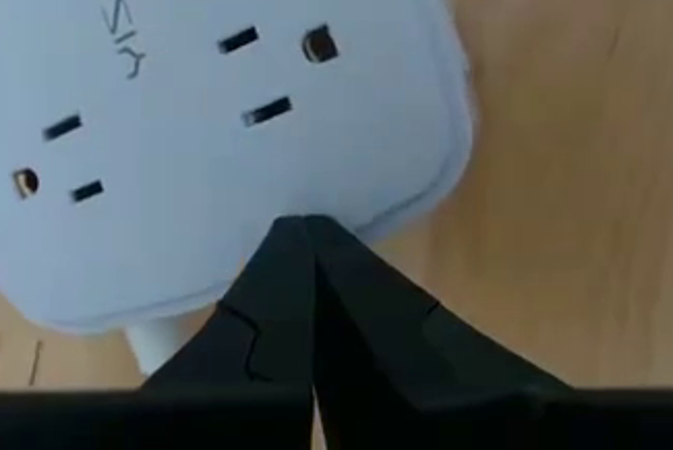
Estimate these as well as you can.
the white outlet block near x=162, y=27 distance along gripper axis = 2.4 centimetres
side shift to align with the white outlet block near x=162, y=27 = left by 2.5 centimetres
